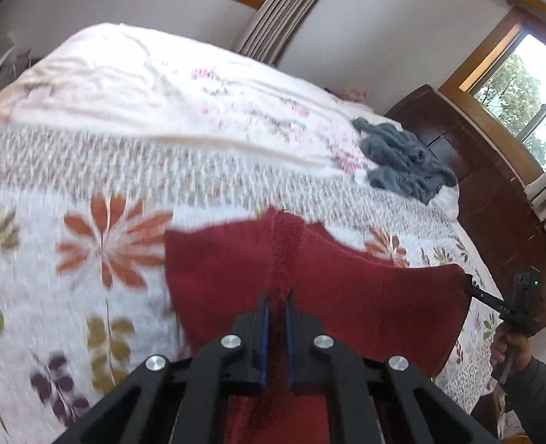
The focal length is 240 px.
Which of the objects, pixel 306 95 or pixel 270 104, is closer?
pixel 270 104

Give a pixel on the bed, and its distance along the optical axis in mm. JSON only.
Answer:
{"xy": [78, 167], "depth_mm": 284}

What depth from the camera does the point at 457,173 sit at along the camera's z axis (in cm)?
112.8

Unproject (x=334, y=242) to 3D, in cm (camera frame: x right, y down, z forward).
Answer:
(12.6, 4.1, 48.4)

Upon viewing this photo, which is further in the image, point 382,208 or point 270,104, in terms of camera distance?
point 270,104

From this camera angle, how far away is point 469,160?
3.531ft

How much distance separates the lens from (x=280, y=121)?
75.1cm

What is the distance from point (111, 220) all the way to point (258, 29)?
157.4cm

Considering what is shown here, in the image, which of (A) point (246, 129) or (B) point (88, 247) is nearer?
(B) point (88, 247)

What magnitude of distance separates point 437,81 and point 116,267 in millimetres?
2180

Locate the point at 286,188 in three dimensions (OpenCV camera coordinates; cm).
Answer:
(3.1, -7.6, 54.0)

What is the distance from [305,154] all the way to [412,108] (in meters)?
1.37

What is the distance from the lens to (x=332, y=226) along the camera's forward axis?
536mm

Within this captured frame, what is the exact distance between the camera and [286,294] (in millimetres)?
116

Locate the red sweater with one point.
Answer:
[354,293]

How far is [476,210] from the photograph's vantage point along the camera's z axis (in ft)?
3.29

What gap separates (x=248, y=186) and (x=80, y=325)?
14.51 inches

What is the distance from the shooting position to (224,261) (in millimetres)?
312

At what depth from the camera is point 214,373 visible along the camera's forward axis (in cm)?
5.8
